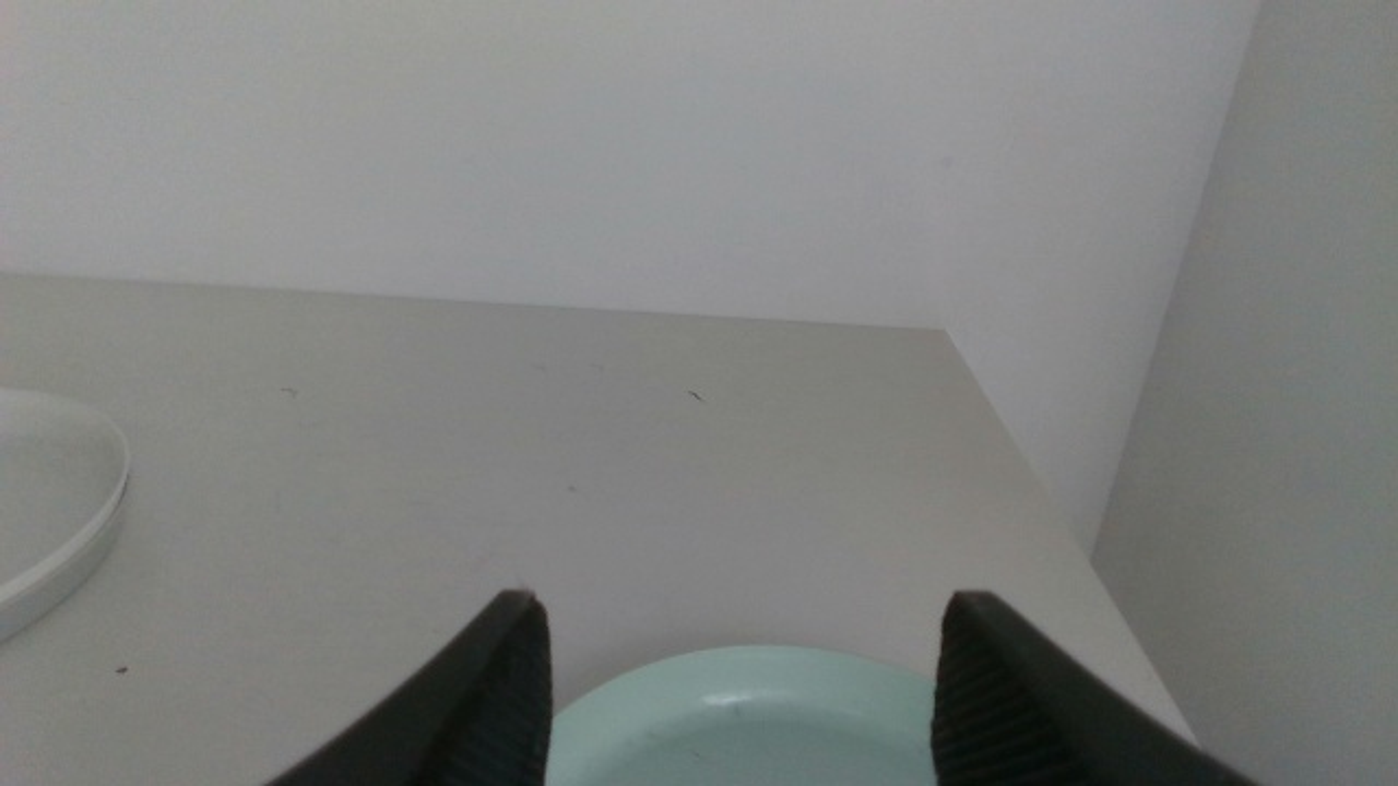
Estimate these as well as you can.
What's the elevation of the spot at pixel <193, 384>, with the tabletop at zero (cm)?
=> approx. 0.0 centimetres
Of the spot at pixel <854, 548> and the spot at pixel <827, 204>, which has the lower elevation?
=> the spot at pixel <854, 548>
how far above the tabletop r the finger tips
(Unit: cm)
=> approx. 16.3 centimetres
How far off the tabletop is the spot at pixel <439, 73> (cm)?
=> approx. 14.5 centimetres
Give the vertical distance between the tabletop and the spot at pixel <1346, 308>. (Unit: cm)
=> approx. 8.6 centimetres
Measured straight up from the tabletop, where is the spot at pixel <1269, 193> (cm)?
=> approx. 12.0 centimetres
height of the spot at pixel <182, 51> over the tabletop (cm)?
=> approx. 14.6 centimetres
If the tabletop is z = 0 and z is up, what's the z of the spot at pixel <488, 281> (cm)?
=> approx. 1.6 centimetres
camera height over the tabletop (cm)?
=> approx. 24.5 centimetres
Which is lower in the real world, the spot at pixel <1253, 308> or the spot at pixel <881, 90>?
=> the spot at pixel <1253, 308>
